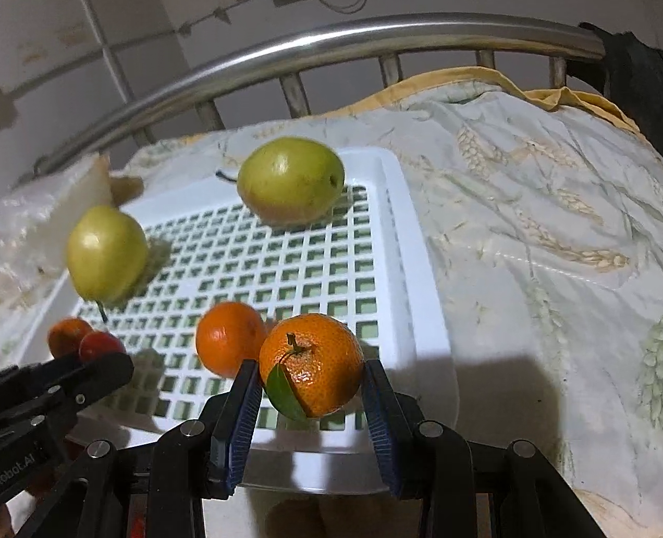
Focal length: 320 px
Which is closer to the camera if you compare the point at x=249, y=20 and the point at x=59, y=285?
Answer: the point at x=59, y=285
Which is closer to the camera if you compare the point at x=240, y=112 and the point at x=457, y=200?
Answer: the point at x=457, y=200
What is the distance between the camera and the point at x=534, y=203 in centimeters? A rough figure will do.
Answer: about 21 cm
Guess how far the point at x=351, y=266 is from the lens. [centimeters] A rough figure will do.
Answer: about 20 cm
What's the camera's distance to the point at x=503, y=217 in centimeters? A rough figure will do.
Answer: about 20 cm
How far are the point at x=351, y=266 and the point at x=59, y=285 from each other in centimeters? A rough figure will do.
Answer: about 27 cm
